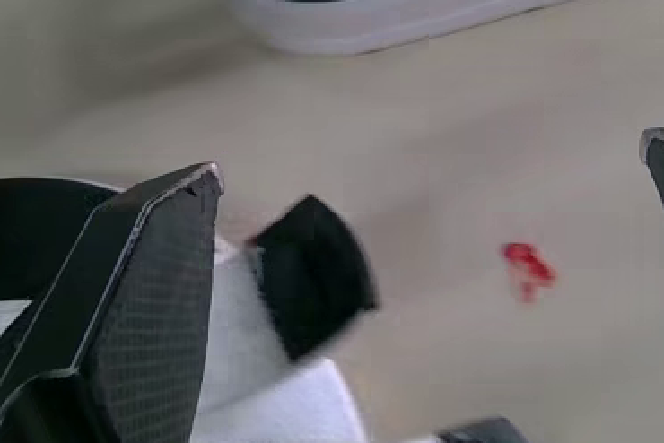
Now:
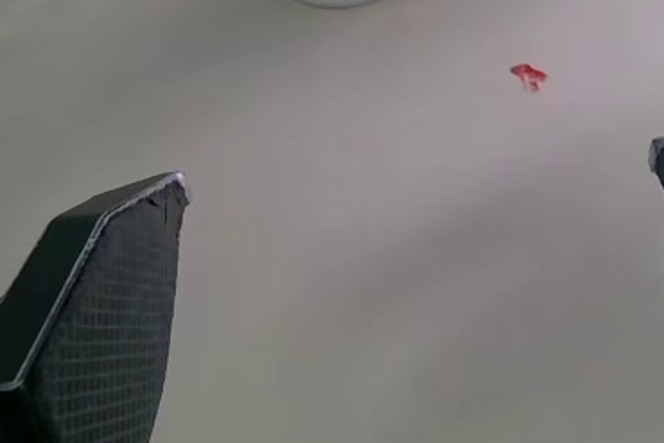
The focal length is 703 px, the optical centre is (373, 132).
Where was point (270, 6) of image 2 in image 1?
[211, 29]
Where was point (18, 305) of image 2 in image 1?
on the gripper
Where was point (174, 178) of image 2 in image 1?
on the gripper
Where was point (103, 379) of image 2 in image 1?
on the gripper
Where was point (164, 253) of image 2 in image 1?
on the gripper
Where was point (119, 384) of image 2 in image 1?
on the gripper
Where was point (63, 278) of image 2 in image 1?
on the gripper
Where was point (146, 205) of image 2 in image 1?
on the gripper
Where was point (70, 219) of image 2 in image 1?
on the gripper
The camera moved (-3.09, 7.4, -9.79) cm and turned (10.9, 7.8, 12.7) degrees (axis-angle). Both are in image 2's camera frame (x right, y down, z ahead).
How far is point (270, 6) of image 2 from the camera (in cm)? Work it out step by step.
Same point in image 1: (211, 29)
Lens distortion: small
Corrected for the turn = (211, 29) rotated by (-10.9, -7.8, -12.7) degrees = (103, 212)
Shift in y = 212 − 6 = 206 px
Pixels from centre = 212 − 132 = 80 px
Depth = (focal length × move down − pixels from centre × move ahead) ÷ shift = (703 × 7.4 − 80 × (-9.79)) ÷ 206 = (5202.2 − (-783.2)) ÷ 206 = 5985.4 ÷ 206 = 29.1 cm
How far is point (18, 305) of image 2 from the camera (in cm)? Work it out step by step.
Same point in image 1: it moves with the camera, so can't triangulate
Depth by eye ≈ 6.5 cm
